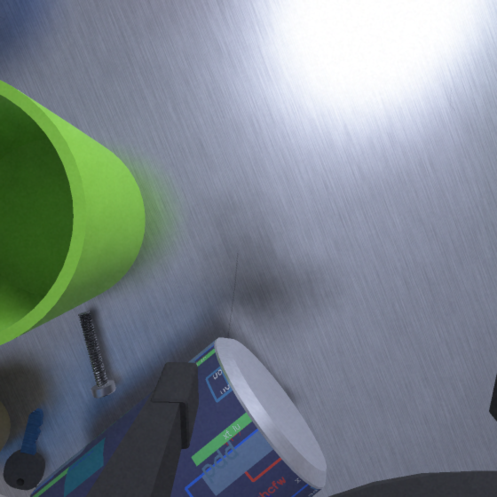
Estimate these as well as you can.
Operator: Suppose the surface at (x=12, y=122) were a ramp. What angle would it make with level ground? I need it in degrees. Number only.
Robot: 90
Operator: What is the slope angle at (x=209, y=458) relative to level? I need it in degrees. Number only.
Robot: 21
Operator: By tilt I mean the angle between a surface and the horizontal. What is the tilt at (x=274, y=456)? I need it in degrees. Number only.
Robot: 1
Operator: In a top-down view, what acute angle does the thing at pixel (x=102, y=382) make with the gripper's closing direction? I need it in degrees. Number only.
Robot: 76
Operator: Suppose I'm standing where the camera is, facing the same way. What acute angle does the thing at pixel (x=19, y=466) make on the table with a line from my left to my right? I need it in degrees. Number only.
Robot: 76
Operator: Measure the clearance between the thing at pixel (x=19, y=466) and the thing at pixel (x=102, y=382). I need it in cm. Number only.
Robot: 3.0
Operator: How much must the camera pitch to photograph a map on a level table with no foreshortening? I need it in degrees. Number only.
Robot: 4
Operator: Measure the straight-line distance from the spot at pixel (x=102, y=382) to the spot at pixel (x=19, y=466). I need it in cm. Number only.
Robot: 6.3
